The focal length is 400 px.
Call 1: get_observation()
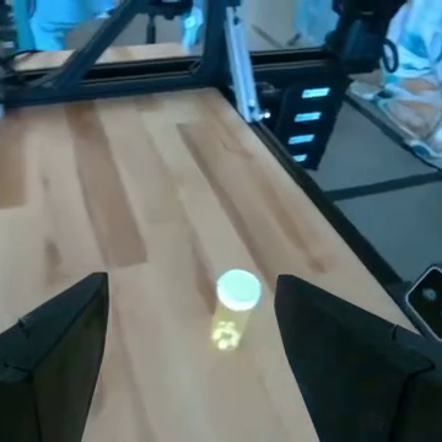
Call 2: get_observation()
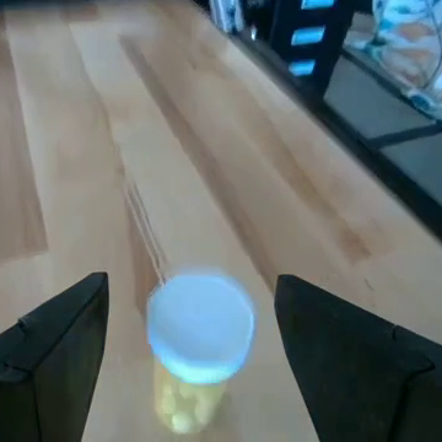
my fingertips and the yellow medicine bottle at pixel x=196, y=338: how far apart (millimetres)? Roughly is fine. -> Close to 17 millimetres.
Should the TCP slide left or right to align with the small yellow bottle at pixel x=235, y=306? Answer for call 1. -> The answer is right.
